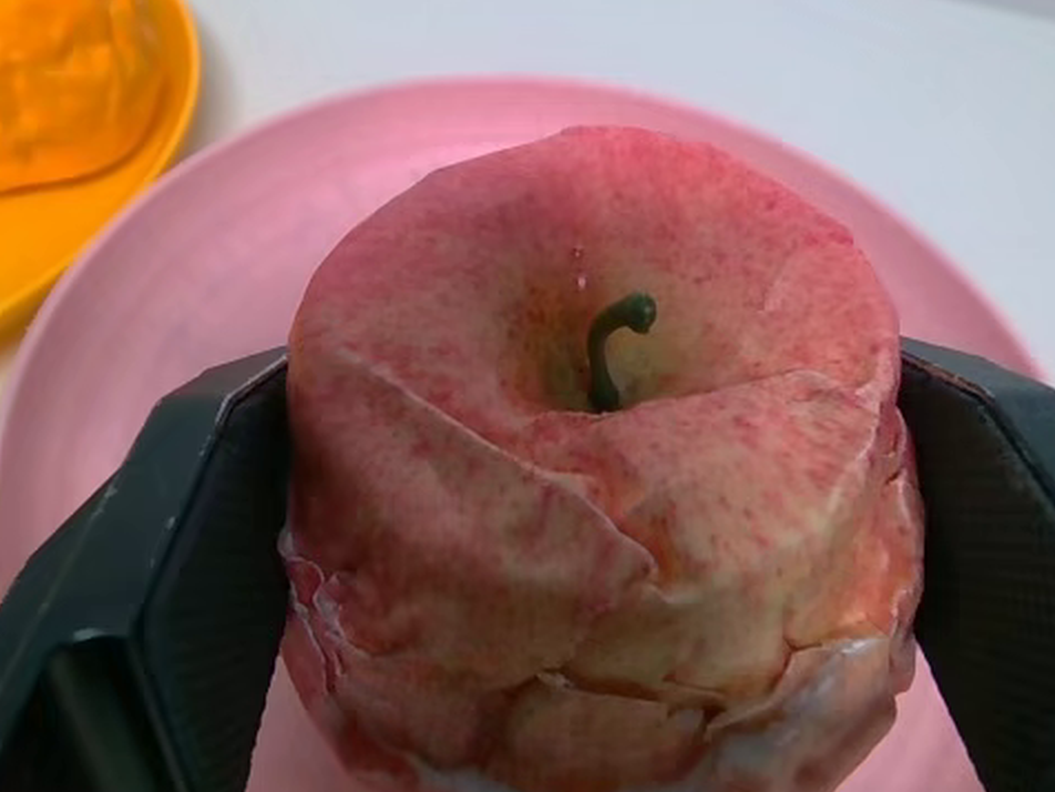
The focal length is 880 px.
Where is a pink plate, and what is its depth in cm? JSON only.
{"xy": [233, 256], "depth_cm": 19.5}
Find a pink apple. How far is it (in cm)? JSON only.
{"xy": [597, 498], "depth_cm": 6.8}
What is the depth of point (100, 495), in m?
0.067
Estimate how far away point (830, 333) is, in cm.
7.9
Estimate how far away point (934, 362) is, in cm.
8.0
